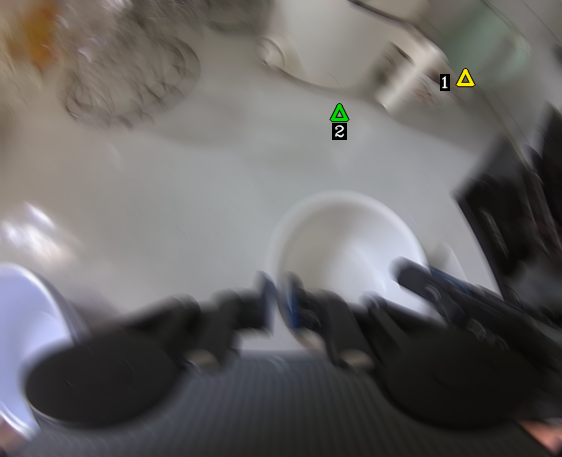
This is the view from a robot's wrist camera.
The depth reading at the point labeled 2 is twelve inches.
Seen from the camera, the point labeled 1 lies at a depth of fifteen inches.
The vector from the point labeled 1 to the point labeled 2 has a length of fourteen inches.
